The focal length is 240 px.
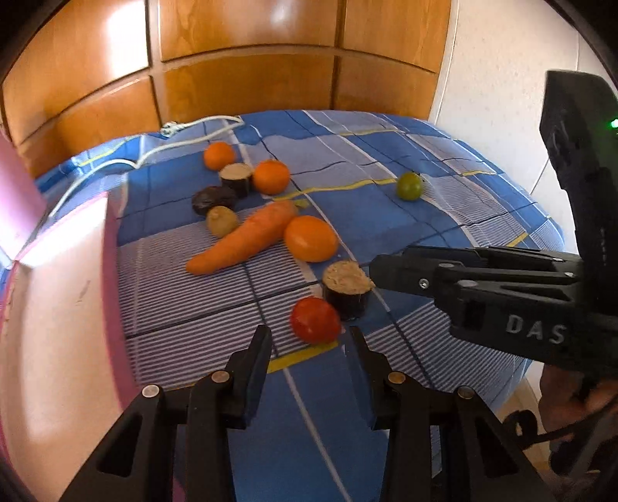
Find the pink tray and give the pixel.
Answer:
(58,328)

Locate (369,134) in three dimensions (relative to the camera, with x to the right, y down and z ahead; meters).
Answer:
(0.113, -0.244, 0.369)

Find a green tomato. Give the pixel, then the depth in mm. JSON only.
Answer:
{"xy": [410, 186], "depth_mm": 229}

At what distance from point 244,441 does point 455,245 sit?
8.93 inches

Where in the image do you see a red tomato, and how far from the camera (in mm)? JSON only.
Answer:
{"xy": [315, 319], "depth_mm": 125}

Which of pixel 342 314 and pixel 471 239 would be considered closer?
pixel 342 314

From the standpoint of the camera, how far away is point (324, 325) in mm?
125

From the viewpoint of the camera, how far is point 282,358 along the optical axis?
129 mm

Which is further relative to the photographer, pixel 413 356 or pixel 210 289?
pixel 210 289

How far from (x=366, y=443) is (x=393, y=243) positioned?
15.4 centimetres

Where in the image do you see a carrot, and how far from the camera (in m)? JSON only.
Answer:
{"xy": [243, 239], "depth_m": 0.166}

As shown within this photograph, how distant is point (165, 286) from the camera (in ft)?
0.508

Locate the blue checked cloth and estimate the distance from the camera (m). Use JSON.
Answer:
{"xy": [444, 216], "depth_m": 0.219}

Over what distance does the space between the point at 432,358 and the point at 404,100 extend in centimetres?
69.2

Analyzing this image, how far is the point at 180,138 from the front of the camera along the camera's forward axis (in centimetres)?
31.4

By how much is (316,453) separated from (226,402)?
68mm

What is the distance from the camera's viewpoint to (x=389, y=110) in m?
0.527

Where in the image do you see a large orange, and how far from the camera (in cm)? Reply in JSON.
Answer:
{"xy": [311, 238], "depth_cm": 16.4}

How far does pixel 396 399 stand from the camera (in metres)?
0.065

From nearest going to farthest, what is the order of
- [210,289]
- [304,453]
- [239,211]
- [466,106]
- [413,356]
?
[304,453]
[413,356]
[210,289]
[239,211]
[466,106]

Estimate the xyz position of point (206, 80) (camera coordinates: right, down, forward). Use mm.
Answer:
(-192, -359, 314)

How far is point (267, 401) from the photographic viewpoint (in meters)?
0.113

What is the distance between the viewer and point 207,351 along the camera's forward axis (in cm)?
12.8
